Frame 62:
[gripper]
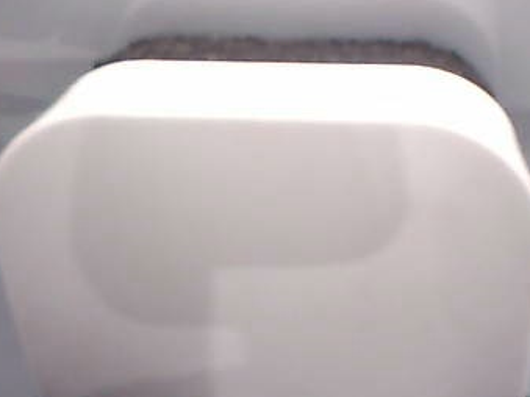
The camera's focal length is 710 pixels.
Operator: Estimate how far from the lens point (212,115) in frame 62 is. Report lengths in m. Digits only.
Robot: 0.069
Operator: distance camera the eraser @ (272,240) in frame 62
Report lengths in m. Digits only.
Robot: 0.074
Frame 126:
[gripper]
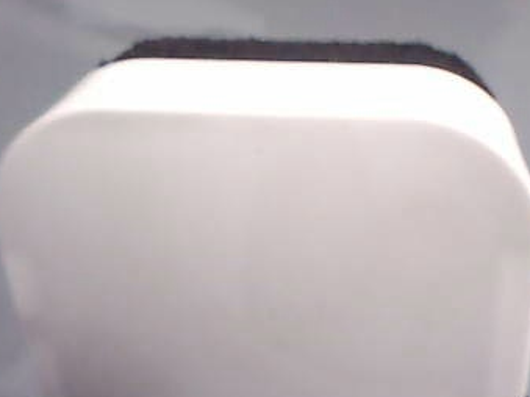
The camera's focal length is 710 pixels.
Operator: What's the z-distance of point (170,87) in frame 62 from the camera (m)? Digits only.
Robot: 0.072
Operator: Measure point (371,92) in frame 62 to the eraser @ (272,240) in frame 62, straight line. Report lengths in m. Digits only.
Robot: 0.018
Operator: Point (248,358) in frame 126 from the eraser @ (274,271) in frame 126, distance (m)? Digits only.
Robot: 0.013
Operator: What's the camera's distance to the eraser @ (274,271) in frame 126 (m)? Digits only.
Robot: 0.080
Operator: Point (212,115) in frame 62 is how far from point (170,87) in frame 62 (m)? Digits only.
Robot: 0.006
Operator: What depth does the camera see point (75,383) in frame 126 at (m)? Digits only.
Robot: 0.090
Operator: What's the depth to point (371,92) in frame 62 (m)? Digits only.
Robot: 0.070
